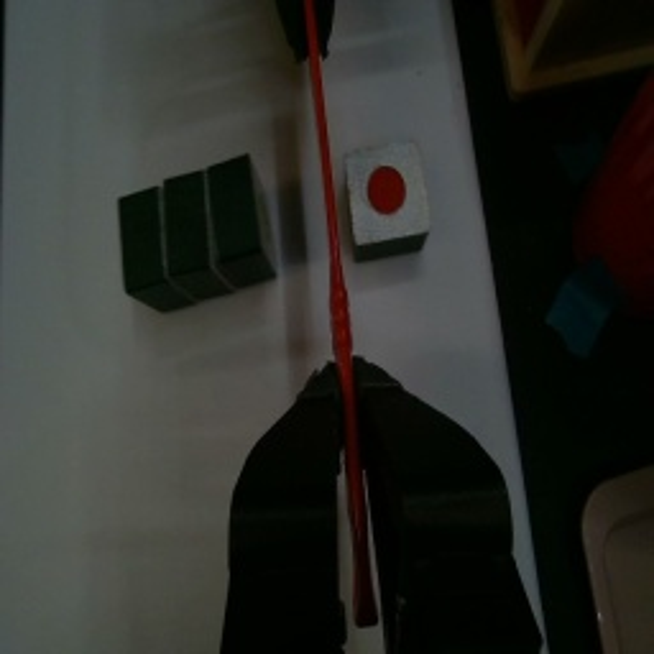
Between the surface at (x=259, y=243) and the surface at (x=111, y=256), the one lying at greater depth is the surface at (x=111, y=256).
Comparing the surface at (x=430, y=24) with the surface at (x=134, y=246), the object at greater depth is the surface at (x=430, y=24).
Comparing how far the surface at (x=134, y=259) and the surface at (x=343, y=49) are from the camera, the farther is the surface at (x=343, y=49).
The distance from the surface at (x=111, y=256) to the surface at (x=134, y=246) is 6.0 cm.
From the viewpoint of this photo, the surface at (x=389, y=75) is 23.5 cm away.
